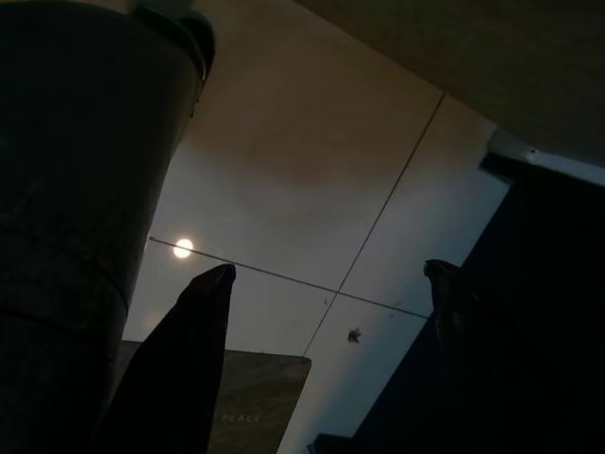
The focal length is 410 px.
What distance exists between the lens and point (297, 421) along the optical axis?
3.120ft

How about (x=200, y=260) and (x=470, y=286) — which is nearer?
(x=470, y=286)

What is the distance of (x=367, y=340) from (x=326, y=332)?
0.11 metres

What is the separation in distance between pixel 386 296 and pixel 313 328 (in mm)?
170

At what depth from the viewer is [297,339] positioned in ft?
2.78

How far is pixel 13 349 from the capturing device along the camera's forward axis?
0.09m

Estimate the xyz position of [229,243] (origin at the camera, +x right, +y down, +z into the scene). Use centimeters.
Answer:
(-12.7, 2.8, 70.9)

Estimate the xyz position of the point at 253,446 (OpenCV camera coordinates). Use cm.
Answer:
(-11.5, 51.6, 95.8)

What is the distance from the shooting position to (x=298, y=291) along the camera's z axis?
0.80 meters

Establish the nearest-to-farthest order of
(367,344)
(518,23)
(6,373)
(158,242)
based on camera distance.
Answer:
(6,373) → (518,23) → (158,242) → (367,344)

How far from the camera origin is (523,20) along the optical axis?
0.854ft

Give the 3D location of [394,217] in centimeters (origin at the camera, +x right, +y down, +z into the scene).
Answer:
(18.0, -2.2, 78.6)

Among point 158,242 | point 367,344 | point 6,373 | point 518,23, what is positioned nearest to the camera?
point 6,373

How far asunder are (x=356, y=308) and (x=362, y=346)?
0.360ft

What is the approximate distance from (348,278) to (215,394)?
0.73m

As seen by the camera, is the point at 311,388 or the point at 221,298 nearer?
the point at 221,298

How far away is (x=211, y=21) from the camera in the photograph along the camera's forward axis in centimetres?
53.3

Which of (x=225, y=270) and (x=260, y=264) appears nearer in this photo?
(x=225, y=270)

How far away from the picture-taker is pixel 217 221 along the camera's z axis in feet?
2.24

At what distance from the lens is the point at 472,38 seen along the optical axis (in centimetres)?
33.4

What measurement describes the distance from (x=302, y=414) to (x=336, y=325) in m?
0.25

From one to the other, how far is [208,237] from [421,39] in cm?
45.7

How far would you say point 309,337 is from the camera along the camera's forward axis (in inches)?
33.60
